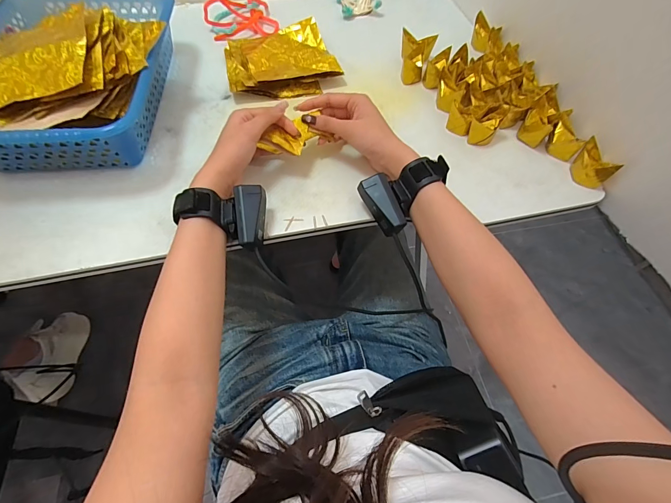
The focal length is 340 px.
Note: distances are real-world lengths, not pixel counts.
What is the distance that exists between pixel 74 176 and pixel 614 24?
0.70 meters

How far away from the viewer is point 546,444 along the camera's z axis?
0.797 feet

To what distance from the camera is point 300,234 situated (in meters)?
0.41

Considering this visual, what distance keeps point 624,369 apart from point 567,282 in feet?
1.06

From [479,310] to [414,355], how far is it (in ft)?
0.67

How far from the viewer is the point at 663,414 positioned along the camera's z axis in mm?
1100

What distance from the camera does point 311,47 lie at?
1.924ft

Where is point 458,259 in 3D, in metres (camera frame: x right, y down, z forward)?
(0.121, 0.008, 0.334)

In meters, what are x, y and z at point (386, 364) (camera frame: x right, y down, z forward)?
(0.067, 0.147, 0.443)

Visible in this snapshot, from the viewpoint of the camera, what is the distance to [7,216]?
1.315ft

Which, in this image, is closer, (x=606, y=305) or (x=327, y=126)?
(x=327, y=126)

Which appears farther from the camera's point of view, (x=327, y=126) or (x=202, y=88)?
(x=202, y=88)

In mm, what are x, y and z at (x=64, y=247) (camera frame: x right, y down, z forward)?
(-304, -4, 382)

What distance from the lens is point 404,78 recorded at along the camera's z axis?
1.809 feet

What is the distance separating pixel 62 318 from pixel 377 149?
3.337 ft

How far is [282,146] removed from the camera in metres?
0.41

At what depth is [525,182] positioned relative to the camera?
0.46 metres

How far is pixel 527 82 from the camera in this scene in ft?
1.73

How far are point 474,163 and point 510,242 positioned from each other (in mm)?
1056

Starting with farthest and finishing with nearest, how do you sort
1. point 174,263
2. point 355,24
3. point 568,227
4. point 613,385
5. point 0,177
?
point 568,227 → point 355,24 → point 0,177 → point 174,263 → point 613,385

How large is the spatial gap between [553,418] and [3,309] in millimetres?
1494

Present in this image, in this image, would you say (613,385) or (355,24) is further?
(355,24)

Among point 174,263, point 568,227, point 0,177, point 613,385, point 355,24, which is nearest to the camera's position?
point 613,385
